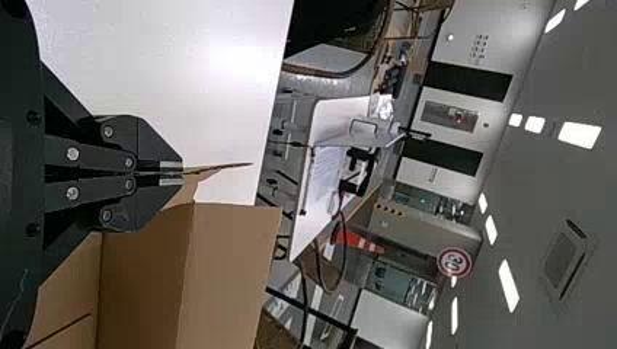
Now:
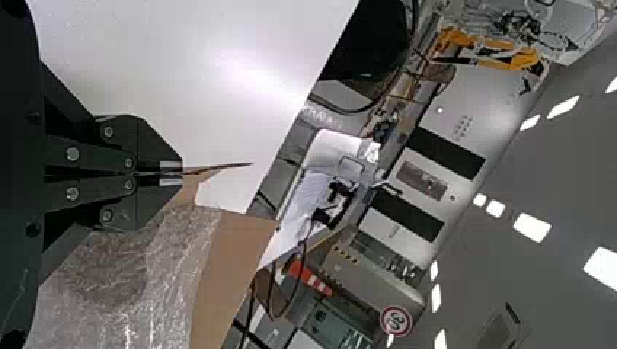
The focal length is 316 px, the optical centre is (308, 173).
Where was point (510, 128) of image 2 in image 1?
[532, 34]
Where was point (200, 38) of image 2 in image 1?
[113, 63]
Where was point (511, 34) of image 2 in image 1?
out of view
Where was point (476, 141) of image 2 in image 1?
[498, 59]
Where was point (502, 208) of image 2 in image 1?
[542, 122]
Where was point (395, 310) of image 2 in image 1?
[450, 252]
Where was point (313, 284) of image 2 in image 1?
[364, 246]
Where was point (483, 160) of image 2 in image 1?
[510, 77]
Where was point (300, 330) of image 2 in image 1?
[364, 290]
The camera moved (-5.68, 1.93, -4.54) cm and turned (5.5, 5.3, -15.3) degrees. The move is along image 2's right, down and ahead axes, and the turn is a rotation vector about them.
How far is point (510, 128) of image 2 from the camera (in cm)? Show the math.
Same point in image 1: (532, 34)
Lens distortion: small
Without the rotation = (532, 34) rotated by (-5.5, -5.3, 15.3) degrees = (508, 130)
Parallax in x = 508 - 510 = -2 px, too small to triangulate
Depth by eye: about 851.3 cm
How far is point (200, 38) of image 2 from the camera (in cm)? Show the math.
Same point in image 1: (113, 63)
Lens distortion: small
Without the rotation = (113, 63) rotated by (-5.5, -5.3, 15.3) degrees = (112, 39)
Parallax in x = 112 - 200 = -88 px
Pixels from centre = 112 - 308 = -196 px
Depth = (focal length * move right - pixels from centre * move ahead) / parallax = (316 * (-5.68) - (-196) * (-4.54)) / (-88) = (-1794.88 - 889.84) / (-88) = -2684.72 / (-88) = 30.5 cm
